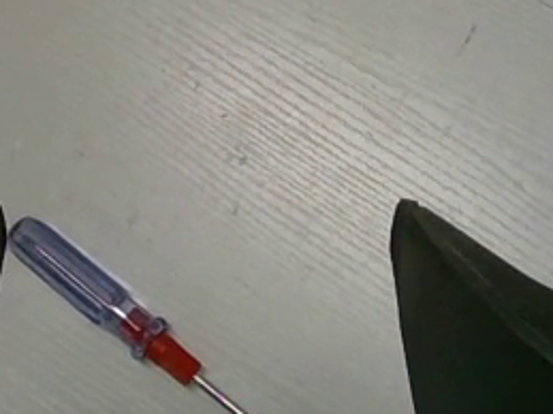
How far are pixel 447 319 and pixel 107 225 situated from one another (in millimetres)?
278

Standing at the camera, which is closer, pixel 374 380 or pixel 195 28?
pixel 374 380

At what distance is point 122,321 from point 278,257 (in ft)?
0.24

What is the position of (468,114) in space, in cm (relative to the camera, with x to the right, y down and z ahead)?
(8.4, -4.1, 36.9)

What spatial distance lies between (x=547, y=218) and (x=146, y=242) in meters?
0.17

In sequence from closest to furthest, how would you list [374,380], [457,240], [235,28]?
1. [457,240]
2. [374,380]
3. [235,28]

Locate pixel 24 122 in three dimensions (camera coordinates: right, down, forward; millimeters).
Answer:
(-119, -40, 388)

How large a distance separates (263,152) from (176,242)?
0.06m

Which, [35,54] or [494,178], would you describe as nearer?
[494,178]

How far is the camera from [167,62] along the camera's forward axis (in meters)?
0.39

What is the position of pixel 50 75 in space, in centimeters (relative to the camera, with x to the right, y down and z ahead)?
(-10.8, -6.3, 39.0)

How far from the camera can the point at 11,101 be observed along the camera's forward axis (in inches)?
15.36

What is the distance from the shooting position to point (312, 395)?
0.36 metres

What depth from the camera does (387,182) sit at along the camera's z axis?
1.209 ft

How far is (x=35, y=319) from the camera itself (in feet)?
1.23

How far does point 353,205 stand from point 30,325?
6.04 inches

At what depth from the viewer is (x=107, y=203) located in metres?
0.38

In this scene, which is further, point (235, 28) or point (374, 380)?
point (235, 28)

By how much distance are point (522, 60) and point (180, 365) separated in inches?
7.80

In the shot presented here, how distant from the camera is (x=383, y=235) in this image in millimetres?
366

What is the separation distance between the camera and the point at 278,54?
0.38 m

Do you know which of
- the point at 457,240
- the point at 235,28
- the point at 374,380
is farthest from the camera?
the point at 235,28

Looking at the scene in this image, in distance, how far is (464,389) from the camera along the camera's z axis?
11.1 centimetres
